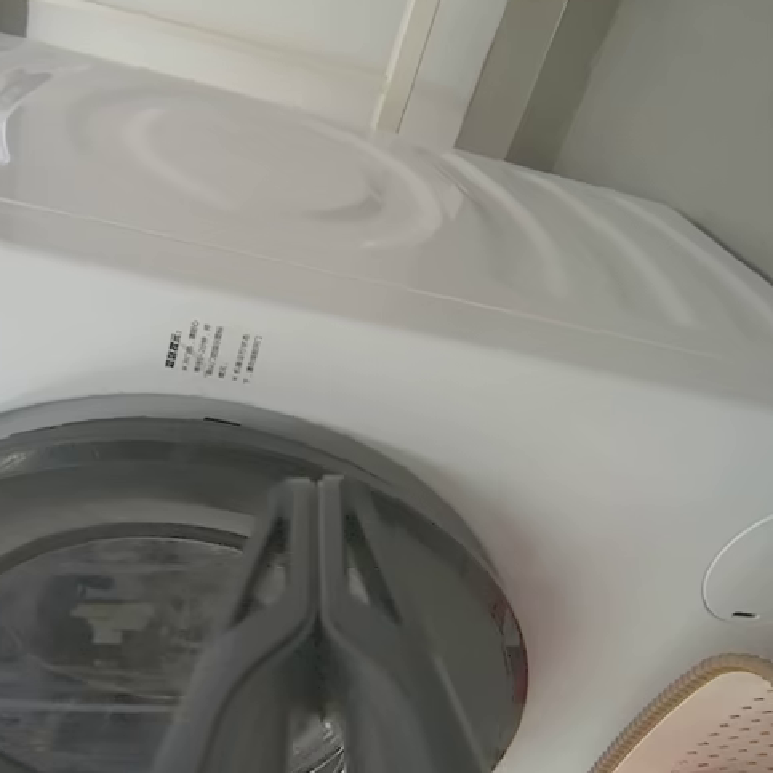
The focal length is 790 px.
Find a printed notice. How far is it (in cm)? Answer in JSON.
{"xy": [210, 349], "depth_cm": 39.9}
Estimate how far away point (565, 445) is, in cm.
43.6
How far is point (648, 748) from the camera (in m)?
0.530
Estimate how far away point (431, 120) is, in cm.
124.9
